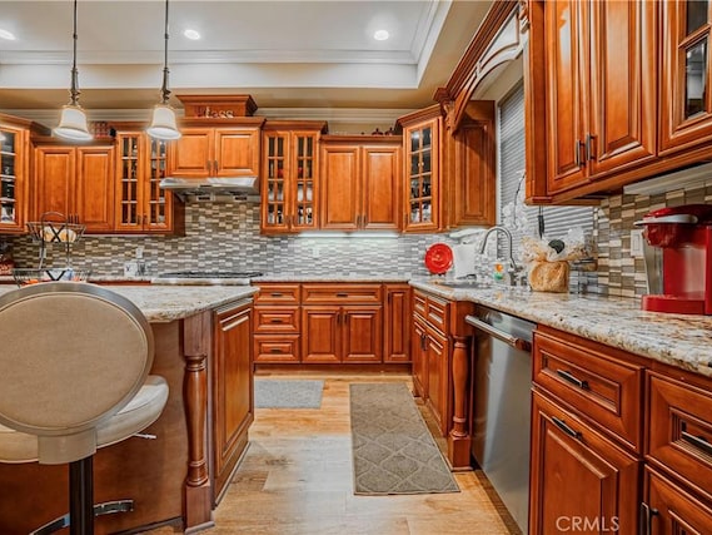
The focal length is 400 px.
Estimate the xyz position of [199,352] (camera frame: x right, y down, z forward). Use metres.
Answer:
(-0.61, 0.33, 1.56)

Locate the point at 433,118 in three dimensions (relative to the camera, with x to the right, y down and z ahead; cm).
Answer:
(74, -142, 380)

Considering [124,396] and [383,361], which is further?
[383,361]

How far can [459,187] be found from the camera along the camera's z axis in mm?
3517

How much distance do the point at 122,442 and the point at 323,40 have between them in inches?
139

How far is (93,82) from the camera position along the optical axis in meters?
3.94

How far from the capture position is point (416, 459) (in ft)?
6.95

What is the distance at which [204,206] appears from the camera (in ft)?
14.7

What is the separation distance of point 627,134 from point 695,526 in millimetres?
1117

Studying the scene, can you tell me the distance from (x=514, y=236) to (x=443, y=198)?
898 millimetres

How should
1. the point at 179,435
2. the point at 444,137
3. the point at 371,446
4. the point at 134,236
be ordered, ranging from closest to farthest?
the point at 179,435, the point at 371,446, the point at 444,137, the point at 134,236

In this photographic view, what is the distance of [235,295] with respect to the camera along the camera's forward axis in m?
1.95

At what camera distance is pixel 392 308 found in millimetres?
3823

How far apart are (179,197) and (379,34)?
103 inches

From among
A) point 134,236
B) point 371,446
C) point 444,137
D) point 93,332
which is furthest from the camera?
point 134,236

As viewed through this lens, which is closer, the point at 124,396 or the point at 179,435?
the point at 124,396

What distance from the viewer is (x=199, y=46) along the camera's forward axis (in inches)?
148

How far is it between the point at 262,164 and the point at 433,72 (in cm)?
188

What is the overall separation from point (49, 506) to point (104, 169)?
3694 millimetres

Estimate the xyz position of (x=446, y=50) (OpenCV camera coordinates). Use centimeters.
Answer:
(73, -176, 324)

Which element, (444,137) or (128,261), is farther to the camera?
(128,261)

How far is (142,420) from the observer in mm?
1191

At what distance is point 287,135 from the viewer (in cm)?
412
